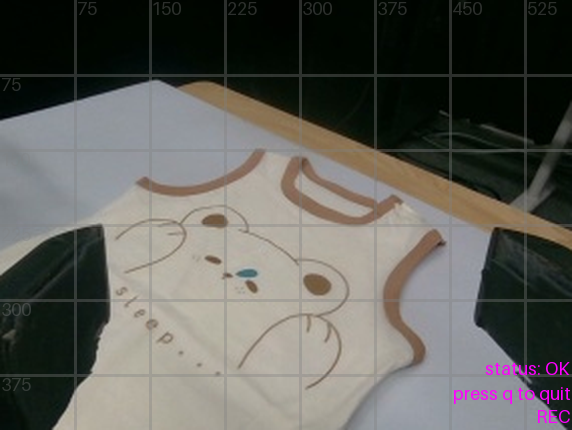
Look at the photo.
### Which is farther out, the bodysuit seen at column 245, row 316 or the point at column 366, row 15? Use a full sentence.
Between the bodysuit seen at column 245, row 316 and the point at column 366, row 15, the greater distance from the camera belongs to the point at column 366, row 15.

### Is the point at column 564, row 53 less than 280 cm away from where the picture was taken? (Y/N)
Y

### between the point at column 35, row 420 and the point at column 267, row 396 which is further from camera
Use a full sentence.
Of the point at column 35, row 420 and the point at column 267, row 396, the more remote from the camera is the point at column 267, row 396.

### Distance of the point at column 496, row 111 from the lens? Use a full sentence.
Seen from the camera, the point at column 496, row 111 lies at a depth of 208.3 cm.

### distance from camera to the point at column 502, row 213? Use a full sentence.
The image puts the point at column 502, row 213 at a depth of 47.3 cm.

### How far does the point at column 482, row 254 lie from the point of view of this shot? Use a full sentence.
The point at column 482, row 254 appears at a camera distance of 37.9 cm.

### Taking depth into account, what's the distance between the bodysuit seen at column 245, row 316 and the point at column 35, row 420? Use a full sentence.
The estimated distance from the point at column 35, row 420 to the bodysuit seen at column 245, row 316 is 23.9 cm.

